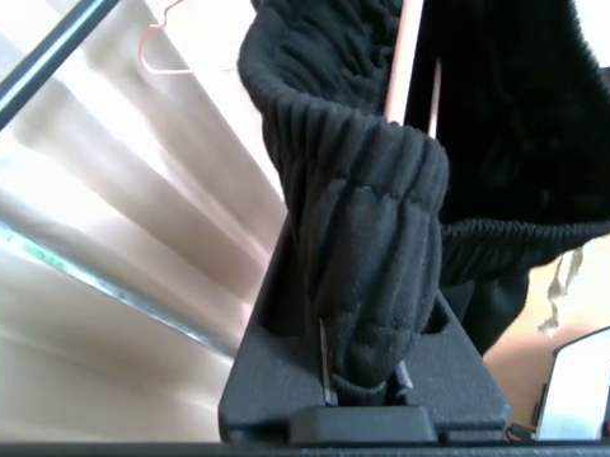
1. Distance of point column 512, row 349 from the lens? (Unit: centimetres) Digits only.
118.2
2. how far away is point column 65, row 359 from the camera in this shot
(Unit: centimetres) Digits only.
69.9
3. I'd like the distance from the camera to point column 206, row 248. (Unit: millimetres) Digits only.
922
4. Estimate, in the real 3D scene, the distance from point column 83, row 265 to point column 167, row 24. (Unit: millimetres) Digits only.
430
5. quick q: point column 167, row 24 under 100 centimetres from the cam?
yes
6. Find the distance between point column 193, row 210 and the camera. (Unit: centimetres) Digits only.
83.5
